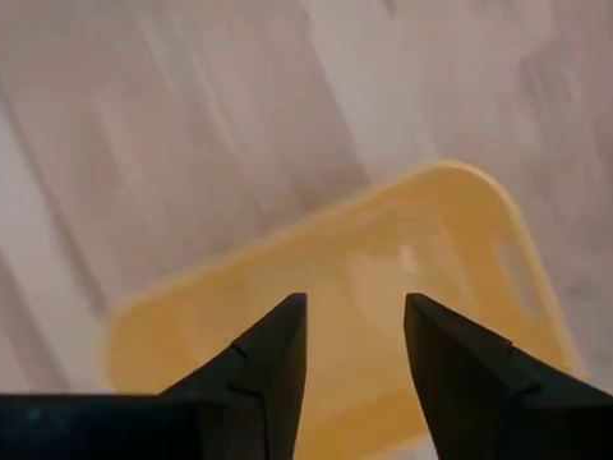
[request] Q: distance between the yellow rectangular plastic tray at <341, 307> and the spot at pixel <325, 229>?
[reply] 5.0 cm
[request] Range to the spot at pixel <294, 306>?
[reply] Around 9.5 cm.
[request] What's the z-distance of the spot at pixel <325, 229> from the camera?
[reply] Roughly 25.3 cm from the viewpoint.
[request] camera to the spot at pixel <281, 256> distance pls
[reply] Depth: 25.5 cm.
